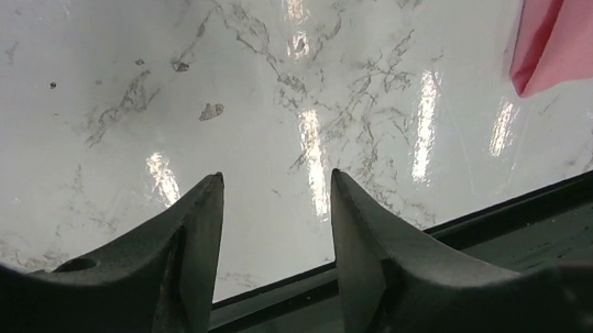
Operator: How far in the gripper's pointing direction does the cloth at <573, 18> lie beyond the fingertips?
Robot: About 7.5 centimetres.
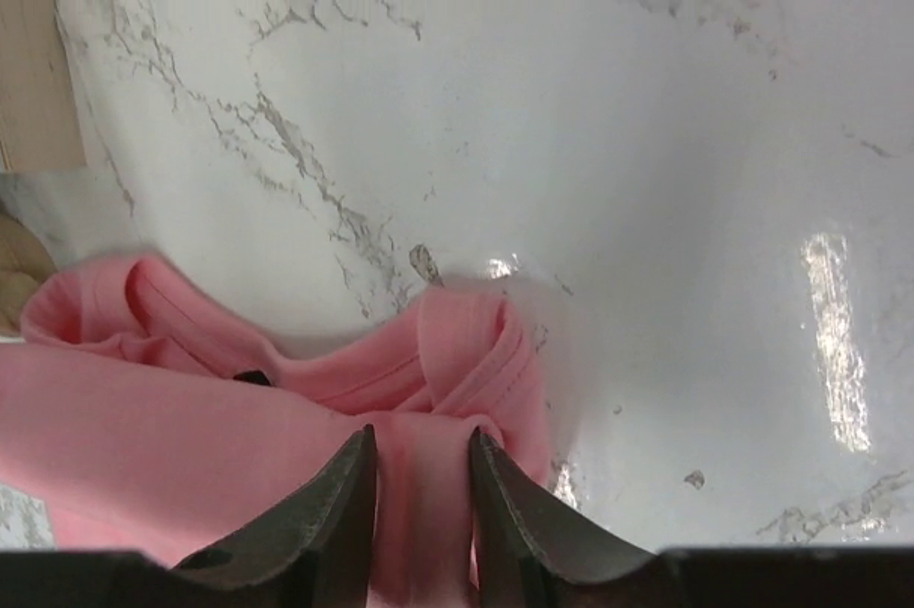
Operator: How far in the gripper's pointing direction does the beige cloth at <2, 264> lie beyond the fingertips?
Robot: About 9.7 centimetres.
